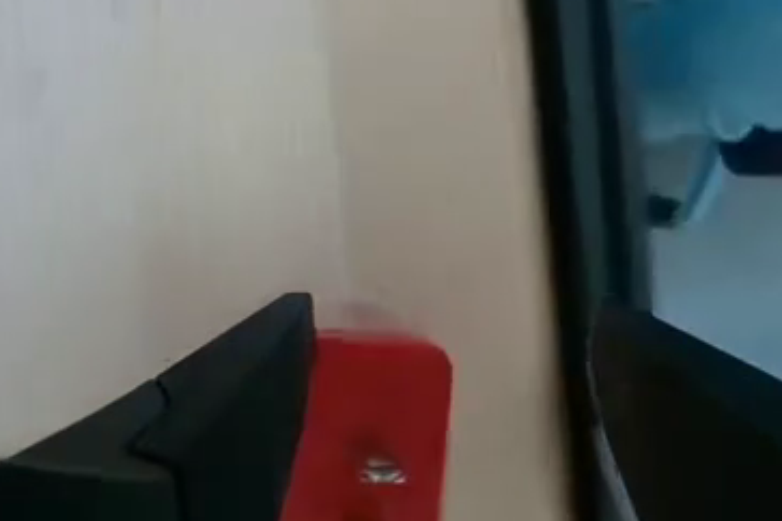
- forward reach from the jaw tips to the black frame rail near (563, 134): 3.0 inches
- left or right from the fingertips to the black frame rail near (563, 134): right
